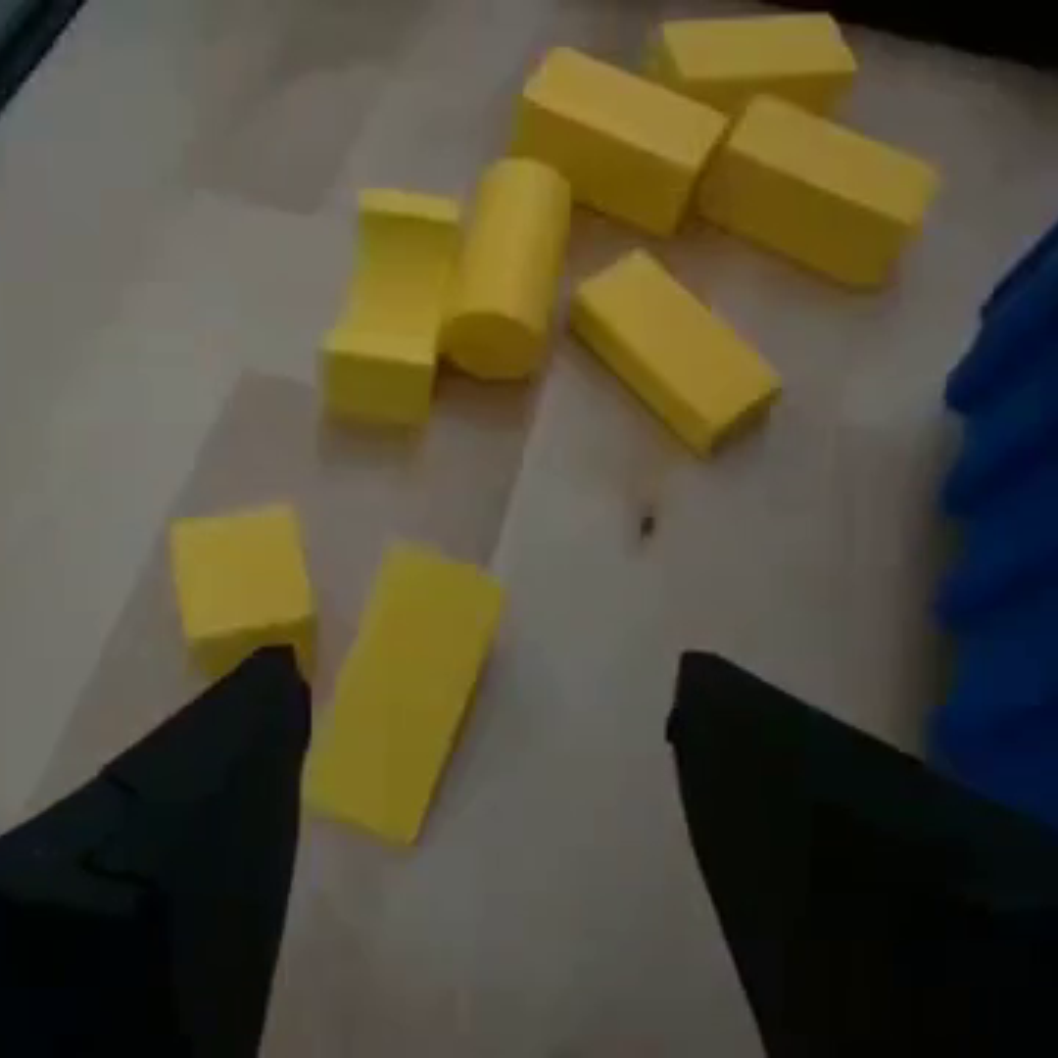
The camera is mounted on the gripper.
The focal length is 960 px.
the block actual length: 6.6 centimeters
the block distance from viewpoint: 22.1 centimeters
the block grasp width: 3.0 centimeters
